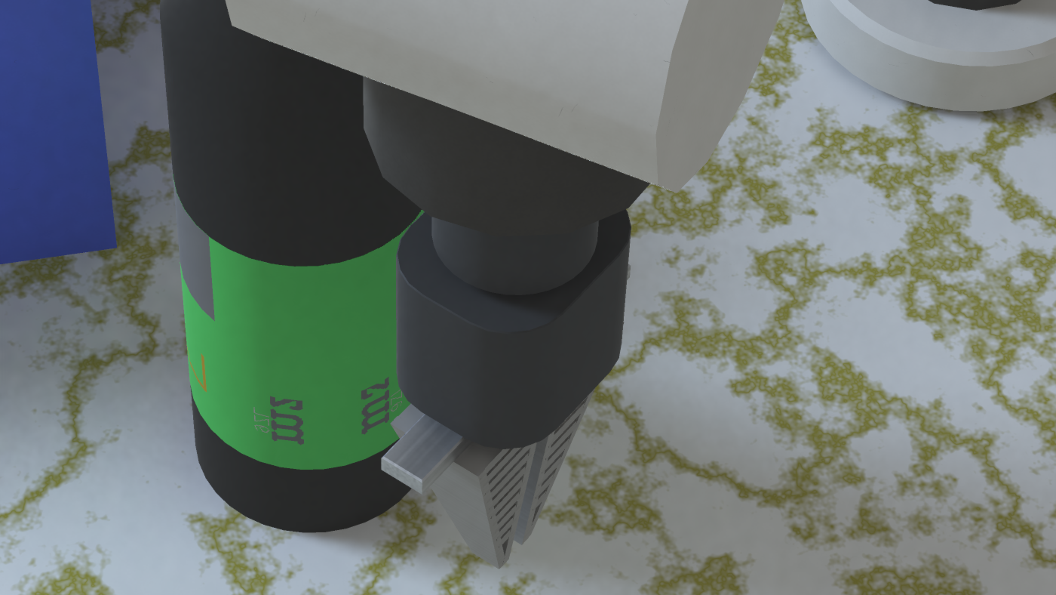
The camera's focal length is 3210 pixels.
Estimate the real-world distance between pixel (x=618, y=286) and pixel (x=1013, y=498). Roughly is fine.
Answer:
398 millimetres
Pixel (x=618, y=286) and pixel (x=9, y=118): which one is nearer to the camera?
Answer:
pixel (x=618, y=286)
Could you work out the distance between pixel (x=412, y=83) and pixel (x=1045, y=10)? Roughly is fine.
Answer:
622 millimetres
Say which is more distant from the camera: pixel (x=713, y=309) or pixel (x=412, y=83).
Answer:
pixel (x=713, y=309)
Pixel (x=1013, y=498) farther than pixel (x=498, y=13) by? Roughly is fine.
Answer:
495 millimetres
